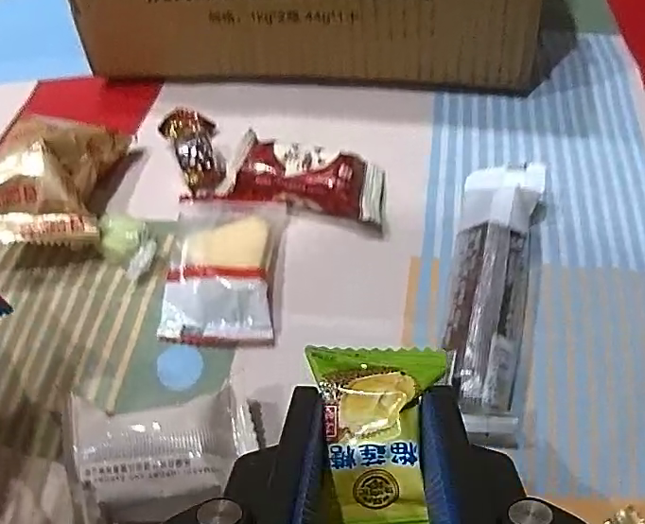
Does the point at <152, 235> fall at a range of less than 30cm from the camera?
Yes
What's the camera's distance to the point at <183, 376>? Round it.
About 19cm.
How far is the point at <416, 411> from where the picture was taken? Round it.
The camera is 11cm from the point at <416, 411>.
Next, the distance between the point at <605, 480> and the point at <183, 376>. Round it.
Best guess: 14cm.
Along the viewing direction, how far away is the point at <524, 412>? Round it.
It's about 17cm away.
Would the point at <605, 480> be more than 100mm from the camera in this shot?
Yes
